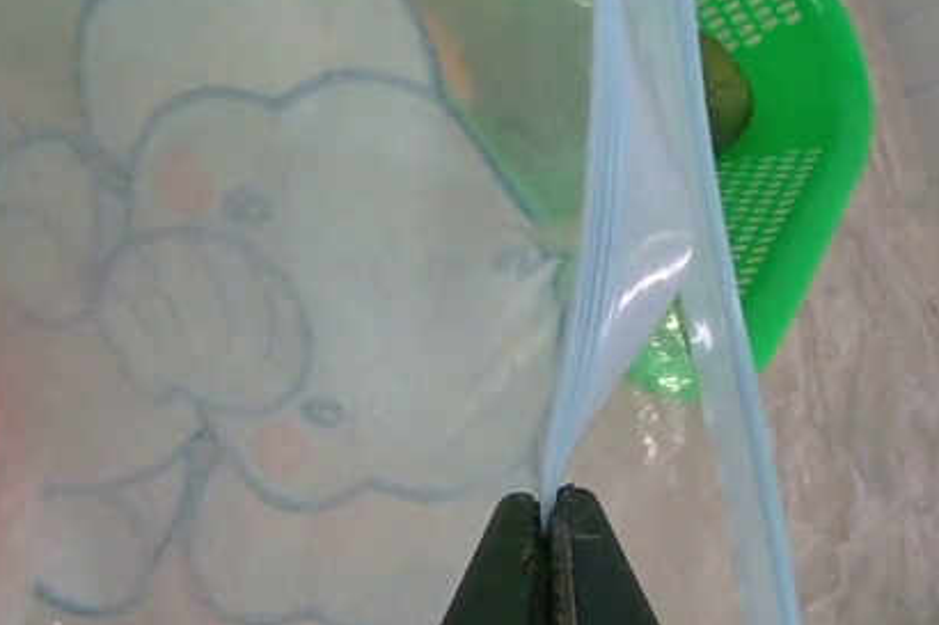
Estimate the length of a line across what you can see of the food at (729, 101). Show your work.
Actual size ≈ 5.0 cm
Endpoints: (724, 47), (734, 145)
Size in pixels = √((734 - 724)² + (145 - 47)²) = 99 px
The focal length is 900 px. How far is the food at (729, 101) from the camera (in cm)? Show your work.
Depth = focal length × actual size / size in pixels = 900 × 5.0 / 99 = 45.5 cm
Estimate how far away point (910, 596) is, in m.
0.538
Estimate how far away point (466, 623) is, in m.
0.067
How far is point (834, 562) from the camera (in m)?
0.499
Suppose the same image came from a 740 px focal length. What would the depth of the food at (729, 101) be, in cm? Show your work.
Depth = focal length × actual size / size in pixels = 740 × 5.0 / 99 = 37.4 cm
